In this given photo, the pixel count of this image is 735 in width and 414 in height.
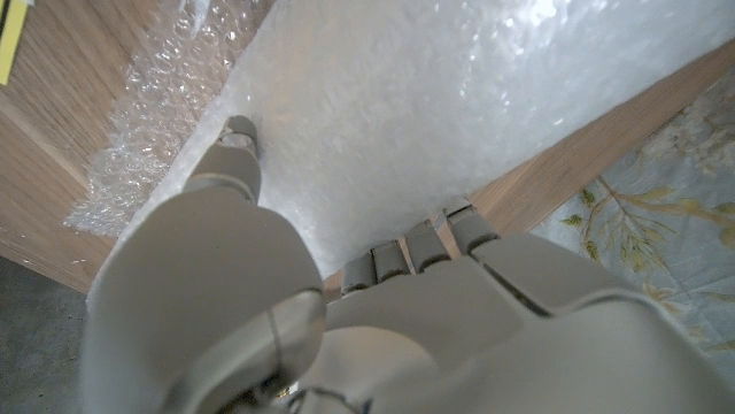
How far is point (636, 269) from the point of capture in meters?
0.36

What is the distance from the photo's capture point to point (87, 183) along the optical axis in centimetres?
20.6

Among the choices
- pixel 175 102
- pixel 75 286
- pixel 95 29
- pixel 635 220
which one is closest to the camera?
pixel 95 29

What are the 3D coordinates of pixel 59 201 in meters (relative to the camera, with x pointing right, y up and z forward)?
(-0.253, 0.010, 0.213)

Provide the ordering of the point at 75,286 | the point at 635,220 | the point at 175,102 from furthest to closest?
the point at 635,220 > the point at 75,286 > the point at 175,102

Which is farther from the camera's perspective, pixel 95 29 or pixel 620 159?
pixel 620 159

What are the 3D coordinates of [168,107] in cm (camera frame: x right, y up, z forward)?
(-13.2, 6.7, 17.4)

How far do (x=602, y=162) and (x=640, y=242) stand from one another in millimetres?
112

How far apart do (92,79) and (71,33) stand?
0.02 m

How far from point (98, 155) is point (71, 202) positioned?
65mm

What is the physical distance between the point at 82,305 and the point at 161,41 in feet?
3.72

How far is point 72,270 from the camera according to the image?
0.29m

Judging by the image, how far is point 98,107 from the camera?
0.17 meters

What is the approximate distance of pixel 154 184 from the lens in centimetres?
21.8

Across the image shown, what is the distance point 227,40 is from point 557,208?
0.54 m

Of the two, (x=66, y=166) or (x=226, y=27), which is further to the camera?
(x=66, y=166)

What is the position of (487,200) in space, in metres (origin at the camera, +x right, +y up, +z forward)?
(0.183, 0.018, 0.373)

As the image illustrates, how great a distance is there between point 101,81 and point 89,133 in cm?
4.5

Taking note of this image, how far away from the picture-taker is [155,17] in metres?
0.14

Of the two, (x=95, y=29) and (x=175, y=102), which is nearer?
(x=95, y=29)

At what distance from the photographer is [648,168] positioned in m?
0.34

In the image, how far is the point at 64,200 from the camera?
214 mm

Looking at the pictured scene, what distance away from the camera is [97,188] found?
21.1 cm
